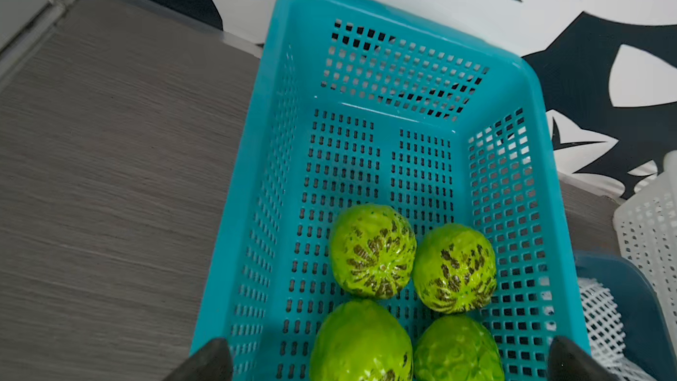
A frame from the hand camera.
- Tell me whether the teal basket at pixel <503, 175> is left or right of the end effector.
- right
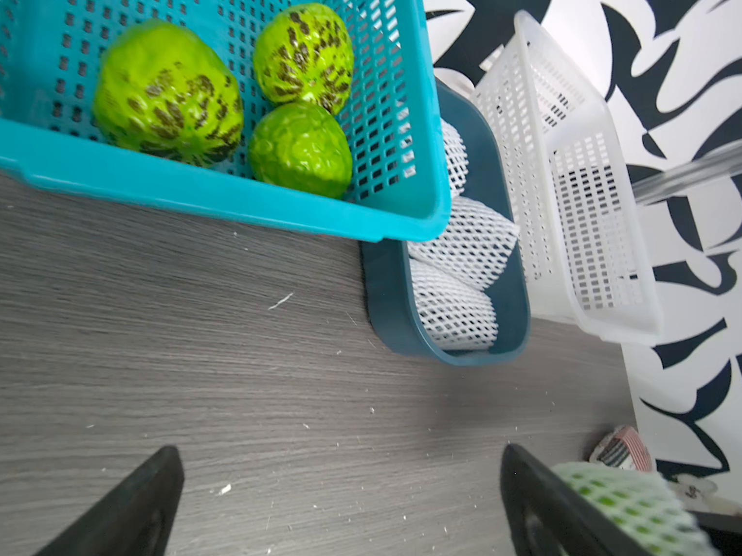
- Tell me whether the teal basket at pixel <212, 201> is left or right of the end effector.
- left
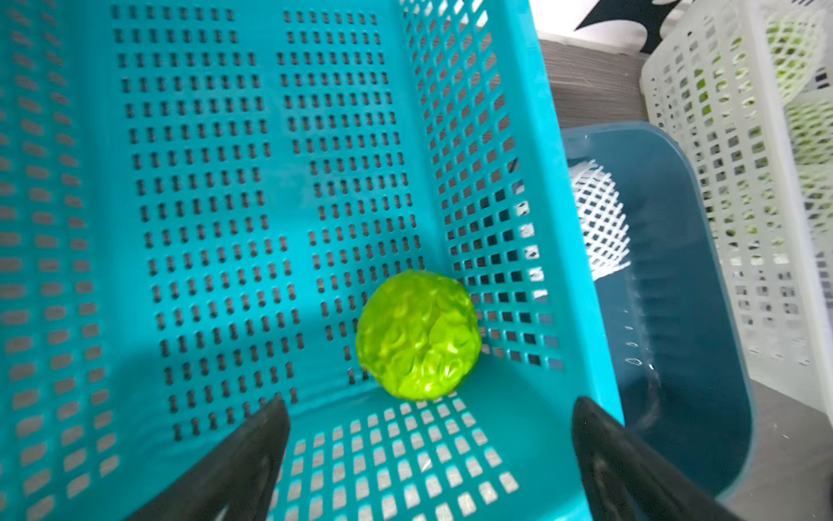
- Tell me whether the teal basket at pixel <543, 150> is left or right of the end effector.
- right
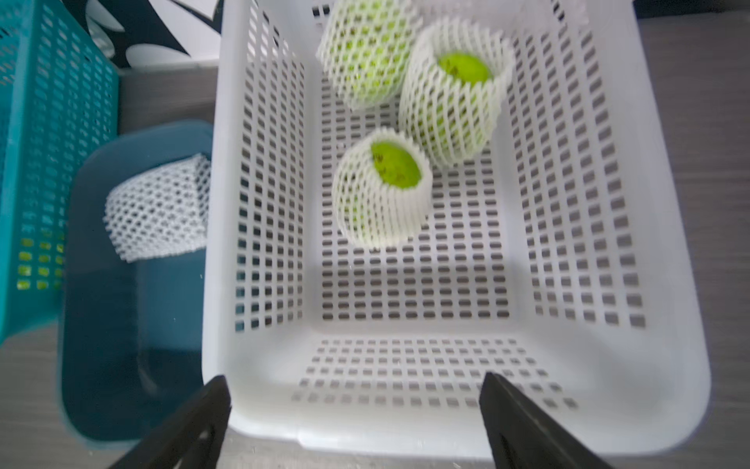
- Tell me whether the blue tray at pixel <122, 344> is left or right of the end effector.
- left
